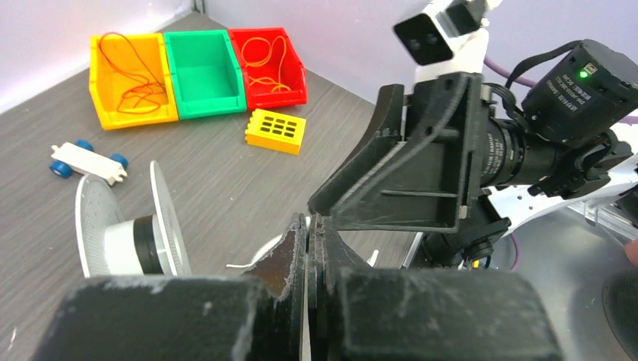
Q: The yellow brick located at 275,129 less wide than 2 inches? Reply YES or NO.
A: NO
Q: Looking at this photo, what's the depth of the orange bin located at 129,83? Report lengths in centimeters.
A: It's 62.5 centimeters away.
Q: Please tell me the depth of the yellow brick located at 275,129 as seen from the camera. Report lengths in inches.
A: Approximately 23.2 inches.
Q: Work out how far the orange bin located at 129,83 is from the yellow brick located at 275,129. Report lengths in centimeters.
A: ~30.7 centimeters
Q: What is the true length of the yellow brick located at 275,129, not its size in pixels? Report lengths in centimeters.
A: I'd put the yellow brick located at 275,129 at 10.0 centimeters.
